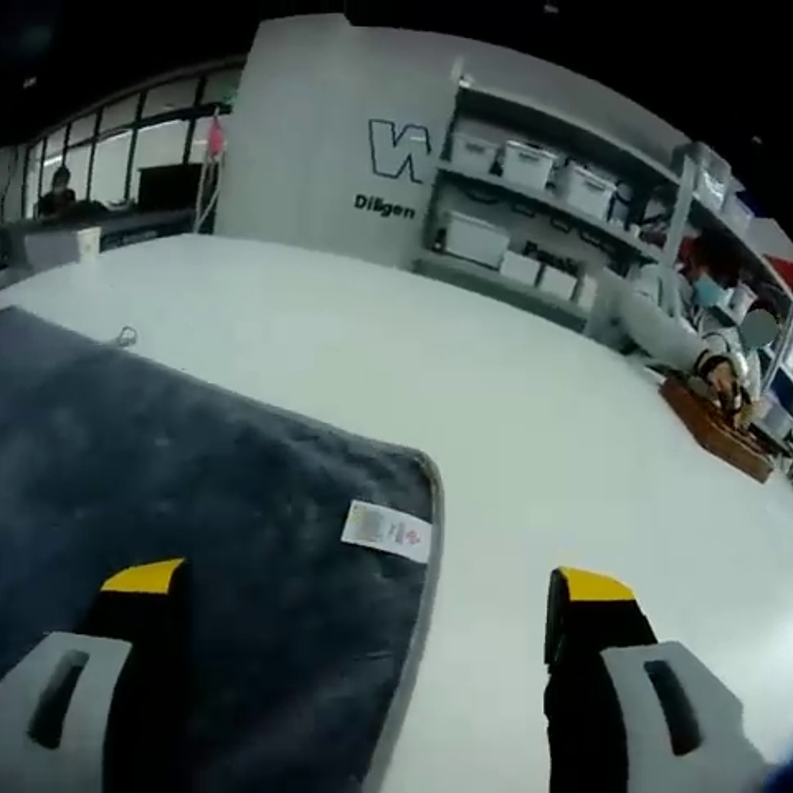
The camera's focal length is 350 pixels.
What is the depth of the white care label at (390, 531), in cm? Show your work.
True size ≈ 5.1 cm
Endpoints: (347, 519), (430, 543)
Size in pixels = √((430 − 347)² + (543 − 519)²) = 86 px
Distance = focal length × true size / size in pixels = 350 × 5.1 / 86 = 20.8 cm
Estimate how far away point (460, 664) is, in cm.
13.7
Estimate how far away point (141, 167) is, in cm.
286.6
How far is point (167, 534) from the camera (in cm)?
16.1
